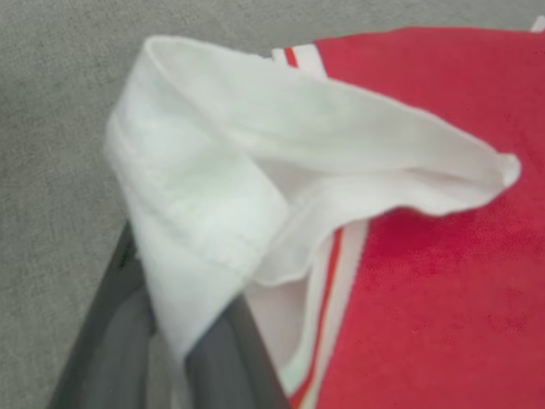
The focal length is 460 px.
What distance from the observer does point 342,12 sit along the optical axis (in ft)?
0.71

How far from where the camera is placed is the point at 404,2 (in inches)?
9.23

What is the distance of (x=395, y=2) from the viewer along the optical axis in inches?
9.16

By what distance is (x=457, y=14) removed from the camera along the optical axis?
0.782 ft
